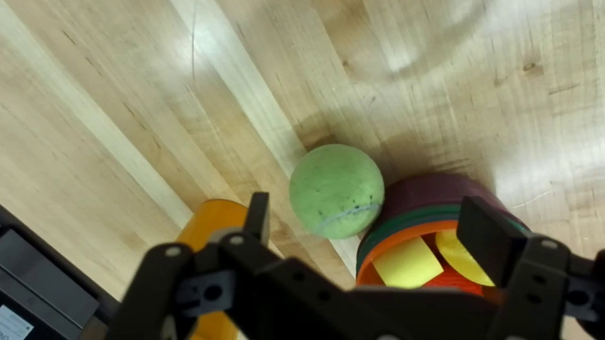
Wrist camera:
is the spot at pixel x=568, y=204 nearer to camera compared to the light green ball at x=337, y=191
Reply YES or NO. NO
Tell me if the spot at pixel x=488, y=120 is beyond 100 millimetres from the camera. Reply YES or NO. YES
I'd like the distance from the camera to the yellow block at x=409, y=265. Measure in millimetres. About 229 millimetres.
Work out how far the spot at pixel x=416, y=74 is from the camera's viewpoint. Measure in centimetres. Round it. That's 21 centimetres.
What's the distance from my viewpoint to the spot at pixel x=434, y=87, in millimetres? Approximately 217 millimetres.
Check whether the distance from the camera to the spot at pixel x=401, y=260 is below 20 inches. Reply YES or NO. YES
